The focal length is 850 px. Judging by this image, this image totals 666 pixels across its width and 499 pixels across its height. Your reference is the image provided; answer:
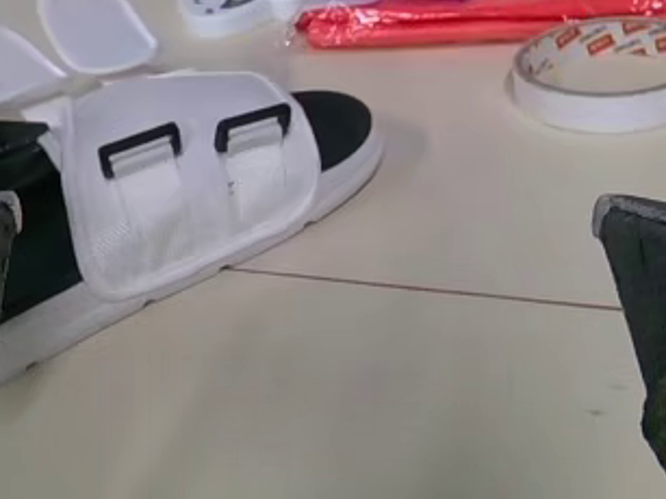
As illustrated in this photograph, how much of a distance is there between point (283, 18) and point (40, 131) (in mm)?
247

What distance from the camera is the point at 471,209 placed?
32.6cm

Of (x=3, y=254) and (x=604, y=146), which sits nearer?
(x=3, y=254)

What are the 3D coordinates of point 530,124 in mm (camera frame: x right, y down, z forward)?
(83, -54, 370)

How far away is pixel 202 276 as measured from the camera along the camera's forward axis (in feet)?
1.030

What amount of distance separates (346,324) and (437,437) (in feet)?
0.185

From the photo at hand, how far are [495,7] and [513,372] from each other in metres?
0.235

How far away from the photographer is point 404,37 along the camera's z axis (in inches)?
17.53

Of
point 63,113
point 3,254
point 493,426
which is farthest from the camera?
point 63,113

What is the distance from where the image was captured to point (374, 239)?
320mm

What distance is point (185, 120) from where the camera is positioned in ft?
0.988

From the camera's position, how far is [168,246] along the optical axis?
0.994ft

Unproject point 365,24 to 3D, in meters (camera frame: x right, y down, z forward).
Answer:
(0.017, -0.121, 0.453)

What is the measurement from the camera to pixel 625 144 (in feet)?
1.134

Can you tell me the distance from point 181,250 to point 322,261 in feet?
0.170

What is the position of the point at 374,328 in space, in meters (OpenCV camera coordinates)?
(0.013, 0.025, 0.280)

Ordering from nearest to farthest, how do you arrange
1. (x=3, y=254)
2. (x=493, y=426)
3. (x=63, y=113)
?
1. (x=3, y=254)
2. (x=493, y=426)
3. (x=63, y=113)

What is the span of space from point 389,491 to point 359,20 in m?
0.292

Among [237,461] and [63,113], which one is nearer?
[237,461]

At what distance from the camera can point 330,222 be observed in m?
0.333

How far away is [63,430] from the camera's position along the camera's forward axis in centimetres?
26.3

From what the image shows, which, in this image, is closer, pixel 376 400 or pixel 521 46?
pixel 376 400

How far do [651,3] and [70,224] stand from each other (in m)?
0.291
